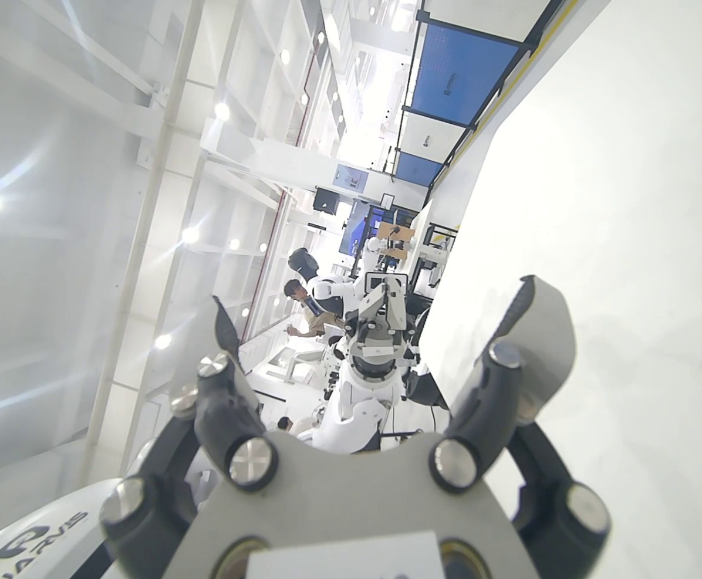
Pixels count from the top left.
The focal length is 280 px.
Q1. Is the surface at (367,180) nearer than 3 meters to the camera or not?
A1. No

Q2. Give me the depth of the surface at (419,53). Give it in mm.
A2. 2465

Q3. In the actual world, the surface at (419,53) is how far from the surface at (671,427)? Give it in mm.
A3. 3366

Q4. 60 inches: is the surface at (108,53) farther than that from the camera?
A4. Yes

